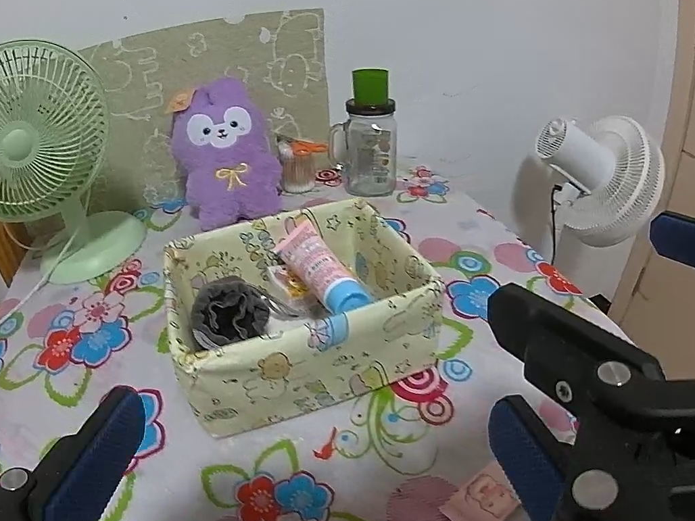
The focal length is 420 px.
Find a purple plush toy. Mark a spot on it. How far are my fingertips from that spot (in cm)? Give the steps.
Where the fingertips would meet: pixel (313, 382), depth: about 13.1 cm
Purple plush toy: pixel (225, 155), depth: about 54.1 cm
Ahead = object depth - fingertip depth = 54.1 - 13.1 = 41.0 cm
Right of the fingertips: about -12.0 cm
Down from the fingertips: about -19.5 cm
Distance = sqrt(ahead^2 + right^2 + down^2) = sqrt(41.0^2 + (-12.0)^2 + (-19.5)^2) = 47.0 cm
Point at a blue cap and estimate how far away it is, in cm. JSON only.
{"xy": [347, 296], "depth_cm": 27.9}
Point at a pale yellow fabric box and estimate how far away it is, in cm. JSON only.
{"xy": [309, 375], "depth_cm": 28.2}
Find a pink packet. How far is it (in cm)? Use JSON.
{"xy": [485, 497], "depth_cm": 23.9}
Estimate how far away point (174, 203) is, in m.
0.660
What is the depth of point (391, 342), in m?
0.300
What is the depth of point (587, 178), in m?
0.673
